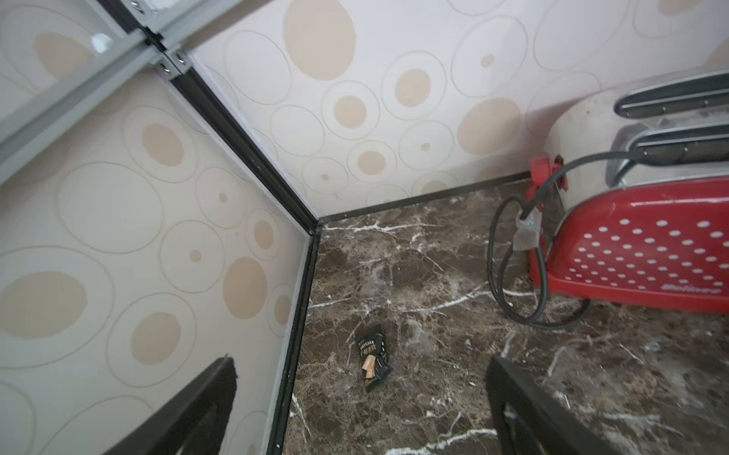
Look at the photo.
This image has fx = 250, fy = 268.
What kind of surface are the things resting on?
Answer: A dark brown marbled surface
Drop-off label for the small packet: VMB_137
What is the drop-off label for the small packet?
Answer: The drop-off label for the small packet is VMB_137.
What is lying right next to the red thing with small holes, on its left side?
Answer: A coiled dark cable
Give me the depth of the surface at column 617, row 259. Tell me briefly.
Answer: Around 0.273 m.
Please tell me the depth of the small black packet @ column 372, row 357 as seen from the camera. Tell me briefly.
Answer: Estimated at 0.396 m.
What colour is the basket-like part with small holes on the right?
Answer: Red
